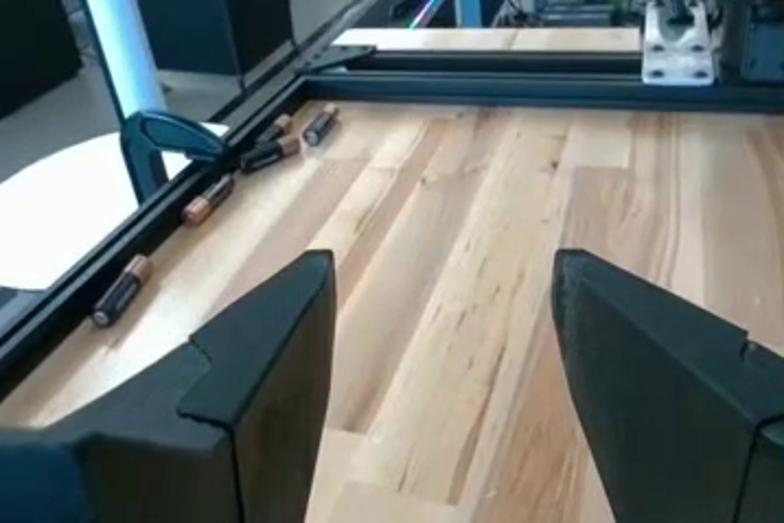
Is the black-and-copper battery seen at (134, 276) less than 610 millimeters away from the gripper tips or not? (Y/N) Y.
left/right distance from the fingertips to the small copper-tipped dark cylindrical battery seen at (202, 206)
Roughly is fine. Use a full sentence. The horizontal offset in the image from the tool tip to the small copper-tipped dark cylindrical battery seen at (202, 206) is 135 millimeters to the left.
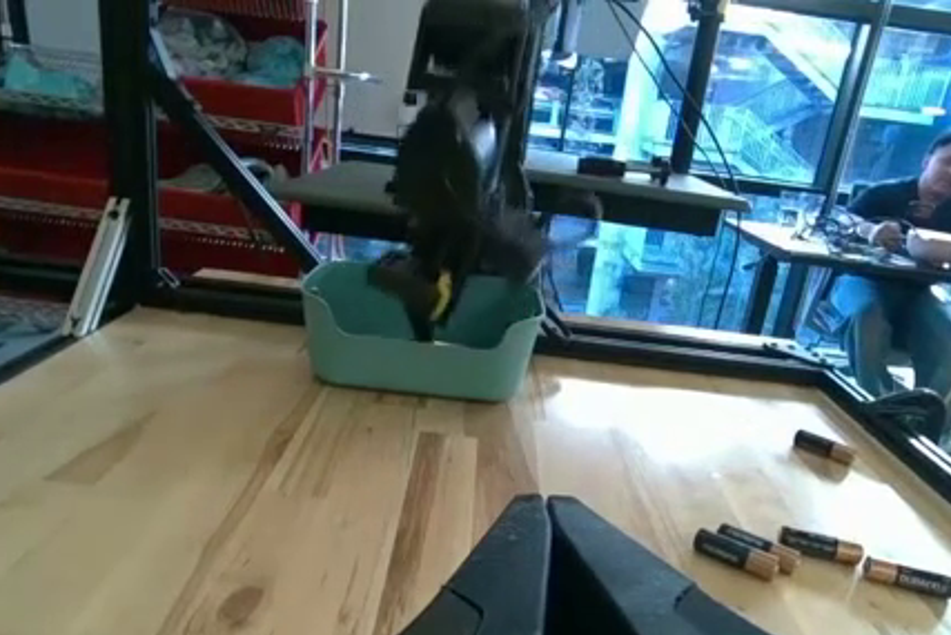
Is the small battery seen at (918, 580) less than 910 millimeters away from the gripper tips or not? (Y/N) Y.
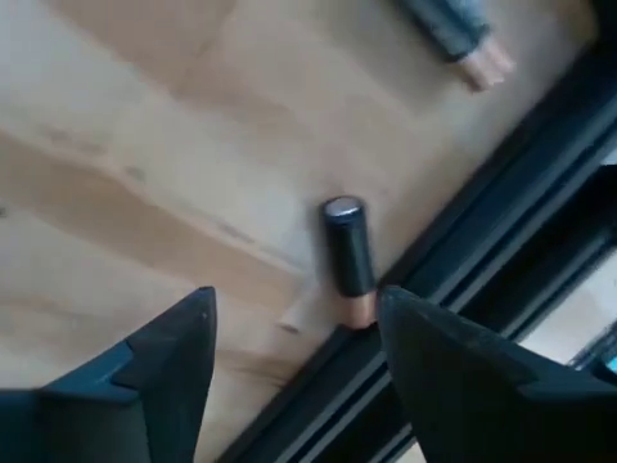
Is the black frame rail less than 200 millimeters away from the gripper tips or not? (Y/N) Y.
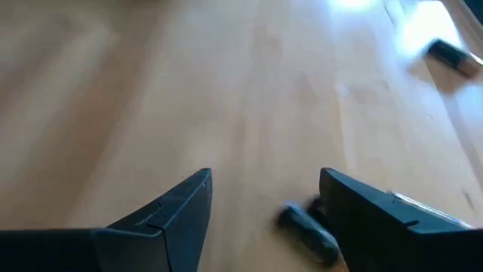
Is the small copper-tipped dark cylindrical battery seen at (456, 59) less than 500 millimeters away from the gripper tips or not? (Y/N) Y.
